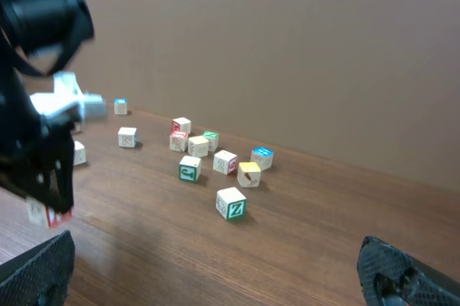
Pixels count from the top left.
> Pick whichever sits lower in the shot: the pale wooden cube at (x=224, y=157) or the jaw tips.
the jaw tips
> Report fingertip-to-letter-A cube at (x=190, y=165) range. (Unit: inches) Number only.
14.9
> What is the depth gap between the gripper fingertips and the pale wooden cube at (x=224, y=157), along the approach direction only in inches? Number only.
14.8
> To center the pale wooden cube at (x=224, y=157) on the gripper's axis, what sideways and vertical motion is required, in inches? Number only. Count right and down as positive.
[0.4, 6.4]
